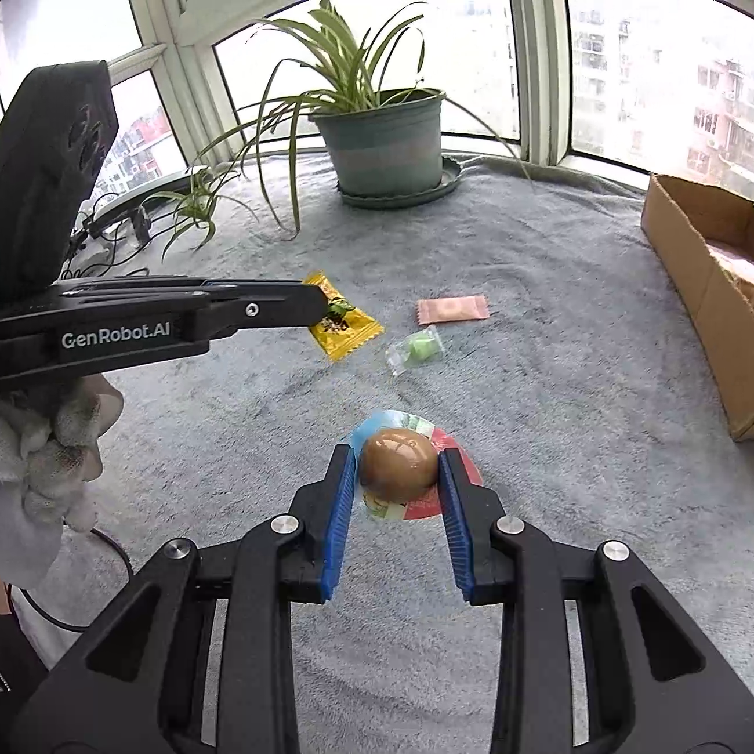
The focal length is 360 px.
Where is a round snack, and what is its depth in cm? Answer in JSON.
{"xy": [398, 461], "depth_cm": 11.6}
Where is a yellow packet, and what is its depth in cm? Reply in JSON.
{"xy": [347, 325], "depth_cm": 16.9}
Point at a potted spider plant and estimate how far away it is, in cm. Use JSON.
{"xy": [382, 137], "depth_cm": 29.6}
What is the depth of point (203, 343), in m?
0.108
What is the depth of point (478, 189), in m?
0.365
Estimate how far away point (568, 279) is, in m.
0.252
